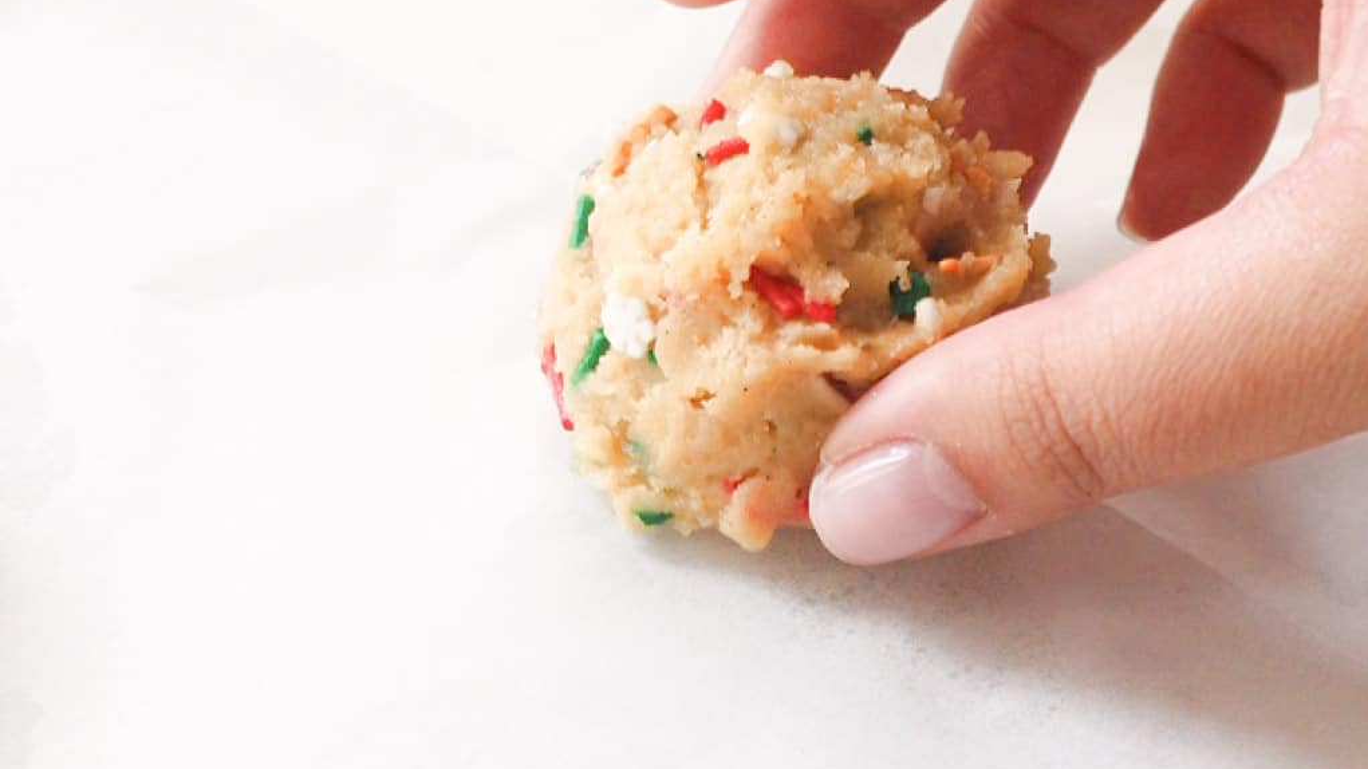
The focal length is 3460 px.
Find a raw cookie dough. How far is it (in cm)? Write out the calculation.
Location: (767, 287)
Opposite edges: (578, 449), (960, 109)
Apparent span = √((960 - 578)² + (449 - 109)²) = 511 px
Real span ≈ 5.0 cm
Depth = focal length × real span / apparent span = 3460 × 5.0 / 511 = 33.9 cm
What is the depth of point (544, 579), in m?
0.351
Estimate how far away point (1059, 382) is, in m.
0.306
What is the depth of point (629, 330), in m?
0.338
